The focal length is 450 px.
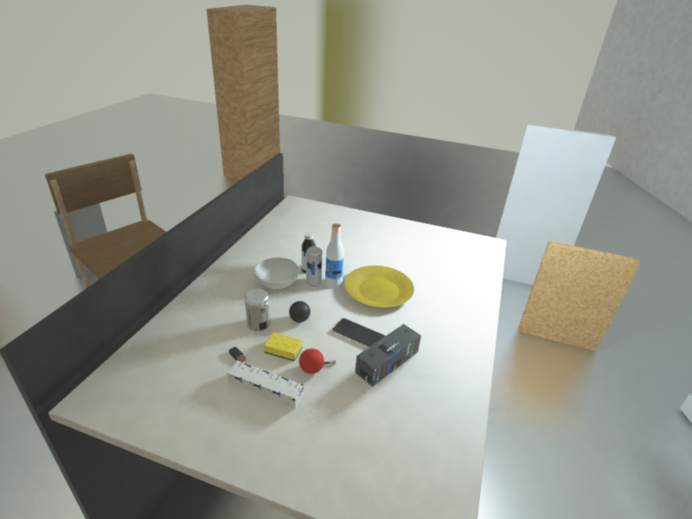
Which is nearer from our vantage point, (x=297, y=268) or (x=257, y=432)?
(x=257, y=432)

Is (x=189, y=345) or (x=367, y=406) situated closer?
(x=367, y=406)

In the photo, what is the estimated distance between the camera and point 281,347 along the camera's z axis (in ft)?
4.132

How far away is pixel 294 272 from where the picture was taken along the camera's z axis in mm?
1572

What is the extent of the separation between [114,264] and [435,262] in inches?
60.76

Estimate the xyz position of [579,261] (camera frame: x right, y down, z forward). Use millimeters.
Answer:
(1190, 11, 2286)

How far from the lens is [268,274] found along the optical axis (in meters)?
1.579

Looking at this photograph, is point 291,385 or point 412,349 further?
point 412,349

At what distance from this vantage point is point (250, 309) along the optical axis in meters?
1.299

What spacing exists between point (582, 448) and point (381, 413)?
137.7 centimetres

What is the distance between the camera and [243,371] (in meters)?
1.169

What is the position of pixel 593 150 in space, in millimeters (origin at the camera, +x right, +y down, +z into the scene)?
(1370, -600, 2486)

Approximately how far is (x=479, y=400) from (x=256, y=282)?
0.813 m

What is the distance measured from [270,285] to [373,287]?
0.353 meters

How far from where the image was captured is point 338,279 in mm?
1533

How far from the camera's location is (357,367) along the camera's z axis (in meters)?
1.214

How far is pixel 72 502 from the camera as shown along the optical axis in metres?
1.691

